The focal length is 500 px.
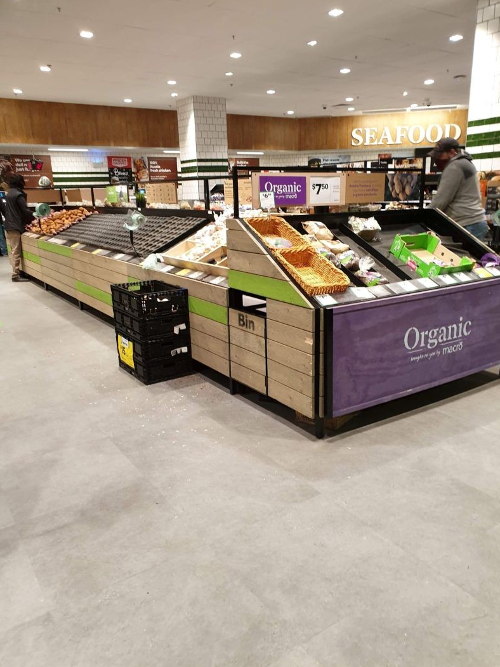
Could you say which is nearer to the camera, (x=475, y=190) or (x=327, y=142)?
(x=475, y=190)

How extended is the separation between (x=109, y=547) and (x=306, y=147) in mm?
17394

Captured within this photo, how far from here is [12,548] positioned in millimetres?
2238

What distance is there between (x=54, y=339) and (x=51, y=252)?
2.69 meters

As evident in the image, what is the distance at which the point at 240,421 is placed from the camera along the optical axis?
3.41m

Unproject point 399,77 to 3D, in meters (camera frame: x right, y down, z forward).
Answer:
(3.37, -5.77, 11.24)

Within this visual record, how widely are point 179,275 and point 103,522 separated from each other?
2404 millimetres

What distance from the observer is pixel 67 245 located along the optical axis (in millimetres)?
7201

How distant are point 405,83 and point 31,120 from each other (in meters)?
9.44

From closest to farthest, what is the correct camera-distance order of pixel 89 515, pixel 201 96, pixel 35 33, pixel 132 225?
1. pixel 89 515
2. pixel 132 225
3. pixel 35 33
4. pixel 201 96

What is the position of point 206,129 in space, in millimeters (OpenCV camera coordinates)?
(-1180, -5532, 13574)

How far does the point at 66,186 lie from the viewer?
16322mm

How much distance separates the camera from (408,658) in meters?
1.63

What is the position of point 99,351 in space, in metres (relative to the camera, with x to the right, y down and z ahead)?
(-1.53, 0.18, 5.11)

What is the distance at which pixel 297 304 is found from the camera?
2987 millimetres

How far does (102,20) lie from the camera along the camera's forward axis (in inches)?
277

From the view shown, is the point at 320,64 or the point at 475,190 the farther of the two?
the point at 320,64

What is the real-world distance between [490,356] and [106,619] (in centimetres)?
320

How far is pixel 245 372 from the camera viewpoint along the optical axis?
363 cm

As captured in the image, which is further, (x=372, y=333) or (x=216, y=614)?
(x=372, y=333)

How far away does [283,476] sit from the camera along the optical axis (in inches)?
107

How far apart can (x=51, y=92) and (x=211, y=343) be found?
10.7m

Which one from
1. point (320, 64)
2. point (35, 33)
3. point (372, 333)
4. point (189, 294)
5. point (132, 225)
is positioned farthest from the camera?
point (320, 64)
